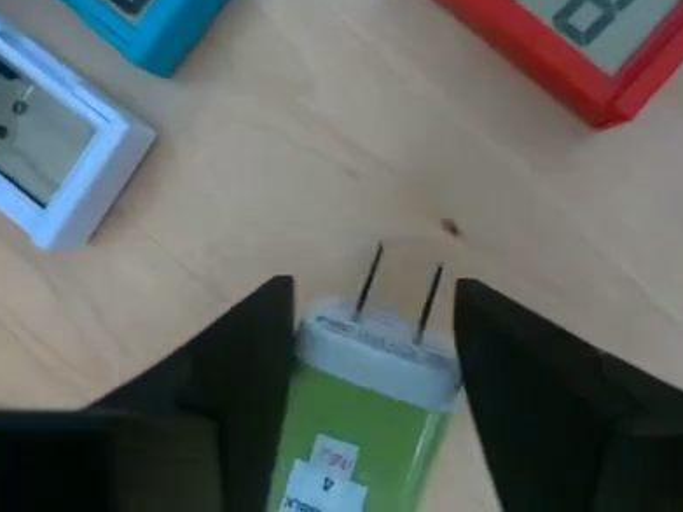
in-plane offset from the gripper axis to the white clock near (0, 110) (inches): left 3.3, up 1.2
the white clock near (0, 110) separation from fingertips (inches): 3.8
